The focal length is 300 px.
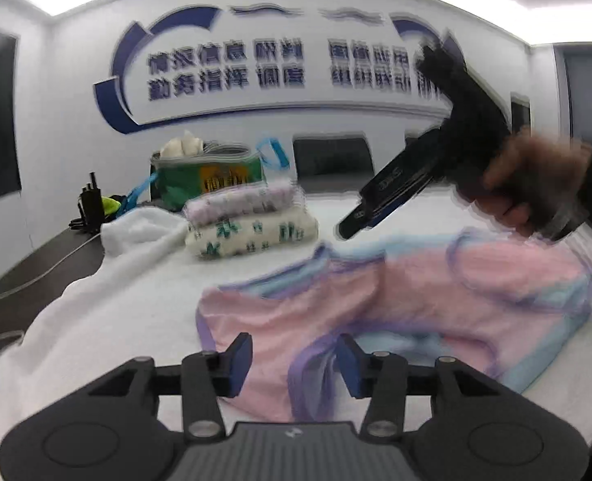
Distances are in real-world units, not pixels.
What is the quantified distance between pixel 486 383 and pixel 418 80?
3351mm

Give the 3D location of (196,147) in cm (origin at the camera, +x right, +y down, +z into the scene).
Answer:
(-61.7, -59.1, 176.1)

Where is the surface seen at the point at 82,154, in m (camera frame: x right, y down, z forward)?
(-1.935, -0.841, 2.182)

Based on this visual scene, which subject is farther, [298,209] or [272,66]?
[272,66]

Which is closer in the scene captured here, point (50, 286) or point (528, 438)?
point (528, 438)

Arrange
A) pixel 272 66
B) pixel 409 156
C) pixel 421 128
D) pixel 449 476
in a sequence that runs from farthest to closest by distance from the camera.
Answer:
pixel 421 128, pixel 272 66, pixel 409 156, pixel 449 476

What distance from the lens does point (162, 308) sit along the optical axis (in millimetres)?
294

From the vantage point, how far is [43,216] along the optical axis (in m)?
1.955

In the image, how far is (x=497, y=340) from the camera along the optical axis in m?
0.201

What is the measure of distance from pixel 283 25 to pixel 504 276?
2.843 m

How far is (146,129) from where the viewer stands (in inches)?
90.28

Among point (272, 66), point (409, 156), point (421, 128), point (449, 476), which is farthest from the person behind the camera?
point (421, 128)

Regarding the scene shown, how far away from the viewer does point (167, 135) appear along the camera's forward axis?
235.4 cm

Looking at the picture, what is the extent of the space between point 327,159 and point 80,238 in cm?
142.5

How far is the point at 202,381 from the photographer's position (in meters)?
0.078

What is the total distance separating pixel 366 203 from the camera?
244 millimetres

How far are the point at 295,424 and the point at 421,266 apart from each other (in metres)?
0.307

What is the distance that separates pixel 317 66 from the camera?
2.454m

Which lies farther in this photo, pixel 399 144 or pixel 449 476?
pixel 399 144

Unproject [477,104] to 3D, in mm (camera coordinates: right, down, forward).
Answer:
(132, -103, 177)

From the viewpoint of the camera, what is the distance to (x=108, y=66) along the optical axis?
2.009m

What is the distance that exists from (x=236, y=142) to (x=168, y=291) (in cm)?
239.7

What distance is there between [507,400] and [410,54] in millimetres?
3396
